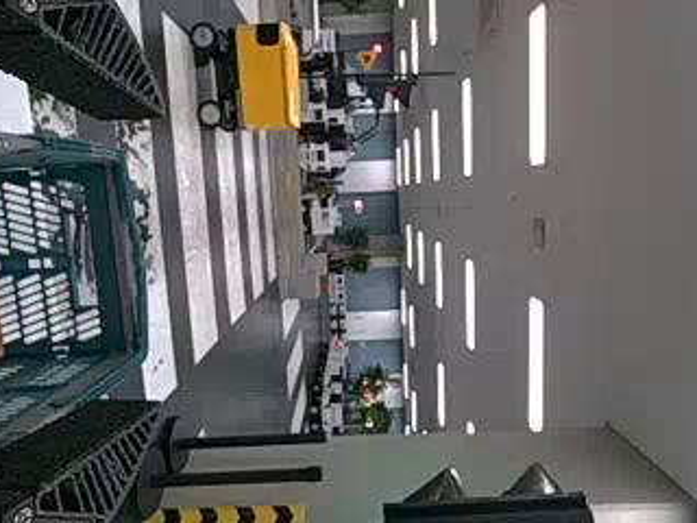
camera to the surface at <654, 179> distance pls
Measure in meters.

It's 2.506 m away.

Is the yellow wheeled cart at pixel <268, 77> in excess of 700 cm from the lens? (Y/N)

N.

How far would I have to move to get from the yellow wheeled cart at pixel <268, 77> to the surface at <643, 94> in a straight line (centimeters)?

I get 237.9 cm.

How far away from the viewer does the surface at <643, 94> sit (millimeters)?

It's 2561 mm away.

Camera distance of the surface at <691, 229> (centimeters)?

Close to 224.5 cm.

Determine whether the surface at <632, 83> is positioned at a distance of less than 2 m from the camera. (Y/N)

N.

